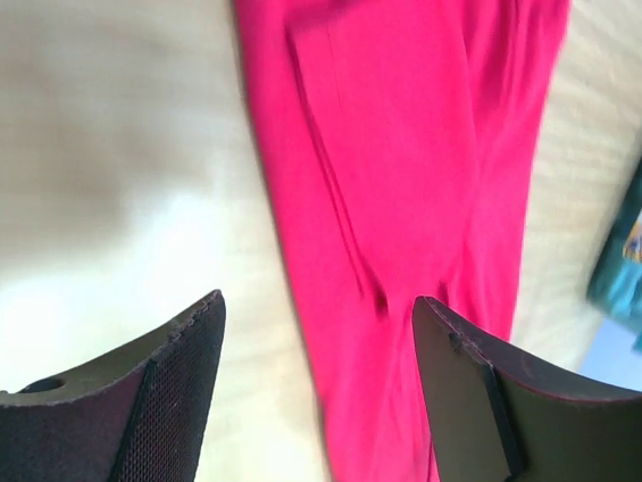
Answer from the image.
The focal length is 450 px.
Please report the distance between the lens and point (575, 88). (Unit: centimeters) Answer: The camera is 34.1 centimeters from point (575, 88).
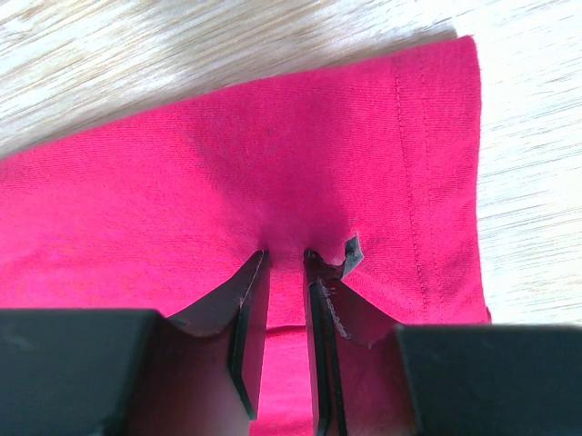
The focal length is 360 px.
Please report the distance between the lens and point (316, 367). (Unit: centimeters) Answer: The camera is 8.8 centimeters from point (316, 367).
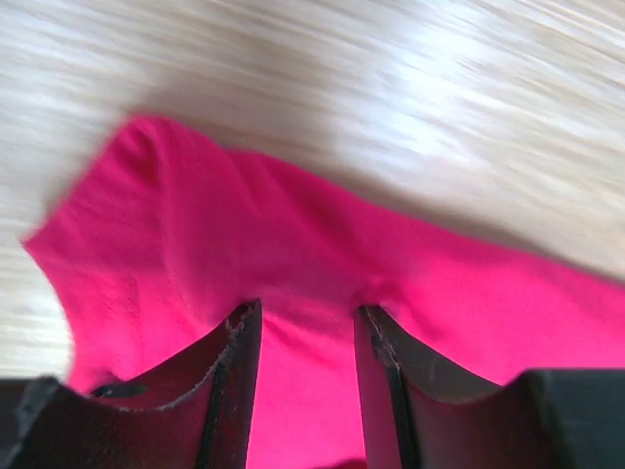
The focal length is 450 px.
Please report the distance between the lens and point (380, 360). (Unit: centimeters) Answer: The camera is 9.0 centimeters from point (380, 360).
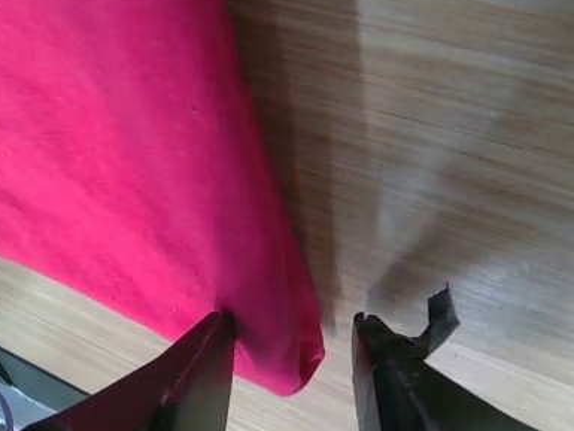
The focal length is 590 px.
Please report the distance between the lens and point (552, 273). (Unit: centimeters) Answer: The camera is 11.0 centimeters from point (552, 273).
